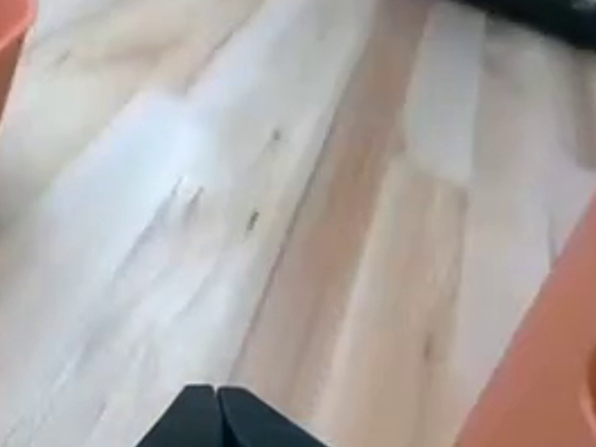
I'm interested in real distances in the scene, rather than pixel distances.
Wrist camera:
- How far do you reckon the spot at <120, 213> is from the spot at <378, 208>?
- 4.8 in.
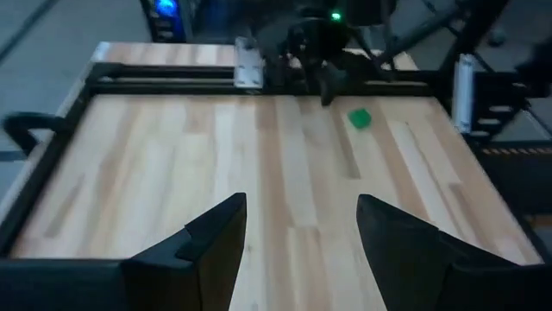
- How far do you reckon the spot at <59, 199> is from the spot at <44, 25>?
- 102.1 in.
